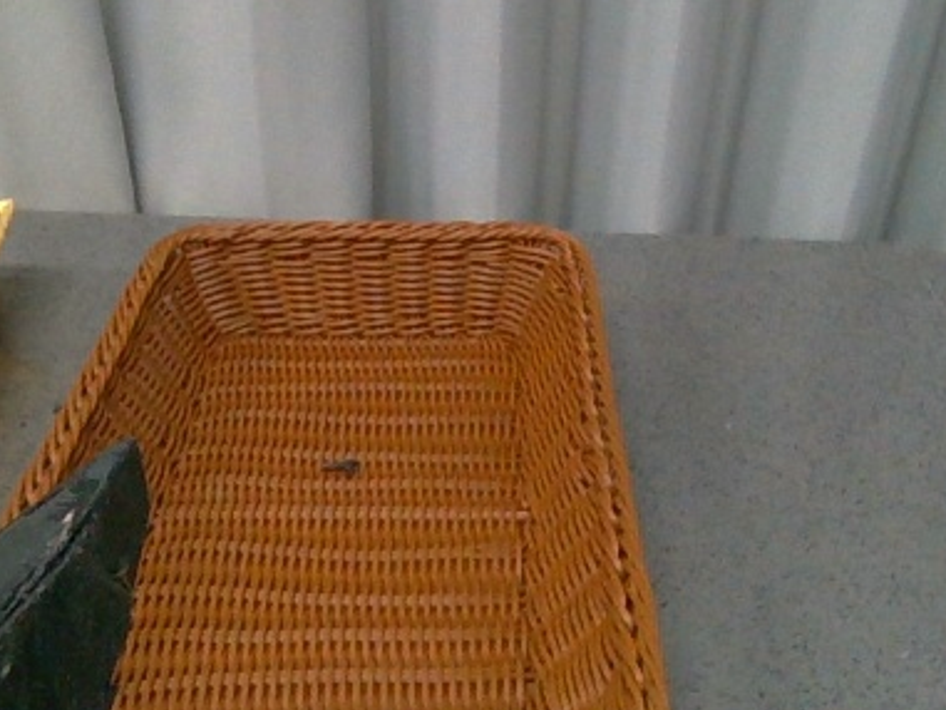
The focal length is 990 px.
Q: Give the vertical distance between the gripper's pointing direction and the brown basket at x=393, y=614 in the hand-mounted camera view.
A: down by 26.3 cm
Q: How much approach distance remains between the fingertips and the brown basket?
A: about 19.7 cm
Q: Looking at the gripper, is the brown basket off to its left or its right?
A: left
